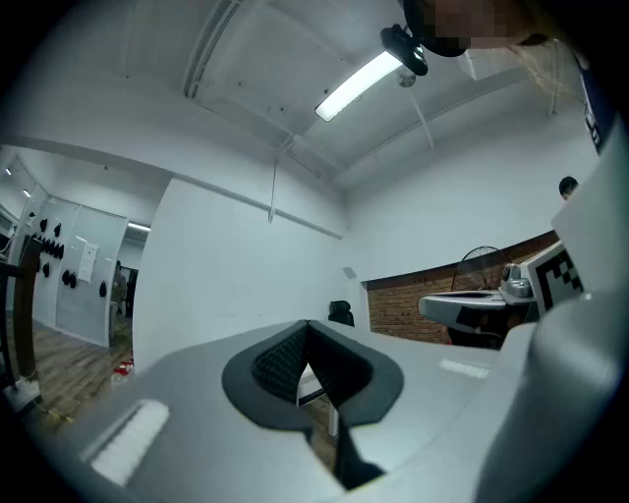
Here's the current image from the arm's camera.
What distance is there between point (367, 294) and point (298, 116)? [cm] roughly 276.5cm
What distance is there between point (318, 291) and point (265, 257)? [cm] roughly 76.0cm
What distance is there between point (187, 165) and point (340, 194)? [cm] roughly 241.7cm
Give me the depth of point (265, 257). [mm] roughly 1392mm
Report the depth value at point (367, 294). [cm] roughly 215.8cm
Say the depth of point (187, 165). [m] roughly 0.978m
